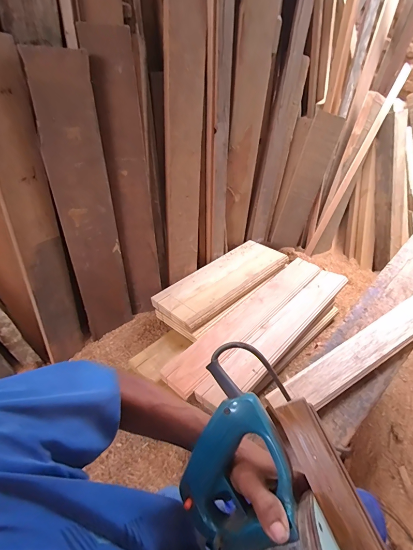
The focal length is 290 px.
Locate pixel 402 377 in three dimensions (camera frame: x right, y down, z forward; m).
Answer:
(0.835, 0.438, 1.204)

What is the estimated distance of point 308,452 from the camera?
307 mm

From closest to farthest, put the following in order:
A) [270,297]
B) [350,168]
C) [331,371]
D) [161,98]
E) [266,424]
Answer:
1. [266,424]
2. [331,371]
3. [161,98]
4. [270,297]
5. [350,168]

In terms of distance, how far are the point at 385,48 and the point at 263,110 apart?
631 mm

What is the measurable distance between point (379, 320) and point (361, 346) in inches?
4.30

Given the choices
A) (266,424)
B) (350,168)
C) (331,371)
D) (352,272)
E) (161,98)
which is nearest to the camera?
(266,424)

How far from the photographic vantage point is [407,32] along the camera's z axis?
1080 millimetres

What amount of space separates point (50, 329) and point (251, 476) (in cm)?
71.6

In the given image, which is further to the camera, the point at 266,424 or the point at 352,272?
the point at 352,272

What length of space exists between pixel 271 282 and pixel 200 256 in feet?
0.921

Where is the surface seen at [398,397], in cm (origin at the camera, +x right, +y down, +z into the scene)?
(79.8, 51.2, 117.7)

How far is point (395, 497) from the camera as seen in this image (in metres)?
1.006

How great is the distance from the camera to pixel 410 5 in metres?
1.016

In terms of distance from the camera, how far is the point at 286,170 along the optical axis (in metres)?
1.160

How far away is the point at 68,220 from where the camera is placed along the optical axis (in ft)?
2.542

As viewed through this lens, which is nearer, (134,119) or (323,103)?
(134,119)

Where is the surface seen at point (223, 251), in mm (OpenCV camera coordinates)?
(69, -90, 1151)

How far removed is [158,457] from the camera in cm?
76.6

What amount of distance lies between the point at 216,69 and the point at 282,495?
93.9 centimetres

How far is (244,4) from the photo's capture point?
29.88 inches

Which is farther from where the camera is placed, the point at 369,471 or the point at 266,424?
the point at 369,471

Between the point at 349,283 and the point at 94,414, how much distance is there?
4.299ft

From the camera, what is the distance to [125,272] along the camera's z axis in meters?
0.930
